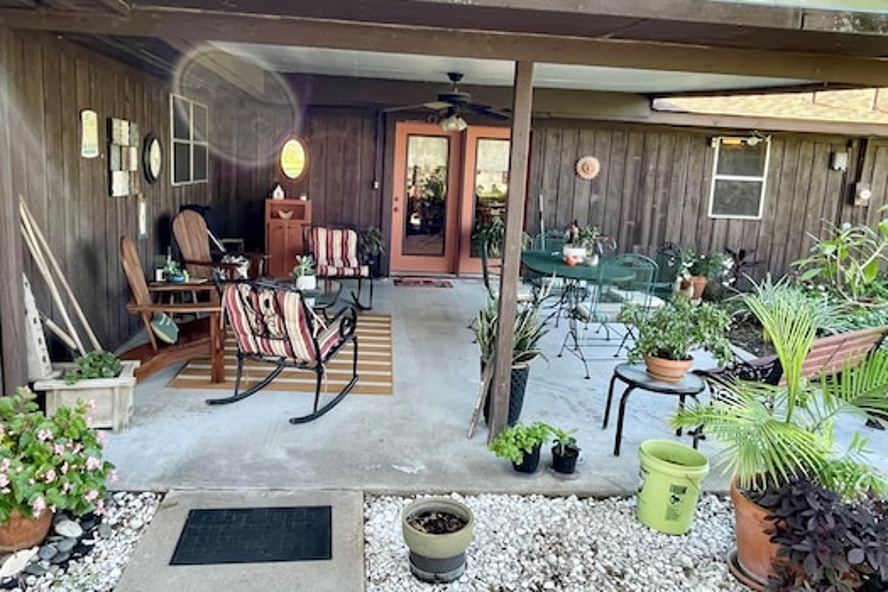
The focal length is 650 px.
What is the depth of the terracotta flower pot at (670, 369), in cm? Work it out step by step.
Edges: (643, 360), (692, 364)
Physical size ≈ 24.3 cm
Size in pixels = sqrt((692 - 643)^2 + (364 - 360)^2) = 49 px
Depth = focal length * physical size / size in pixels = 650 * 24.3 / 49 = 322.3 cm
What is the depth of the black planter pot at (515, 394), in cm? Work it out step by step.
Edges: (521, 363), (509, 426)
Physical size ≈ 35.2 cm
Size in pixels = sqrt((521 - 509)^2 + (426 - 363)^2) = 64 px
Depth = focal length * physical size / size in pixels = 650 * 35.2 / 64 = 357.5 cm
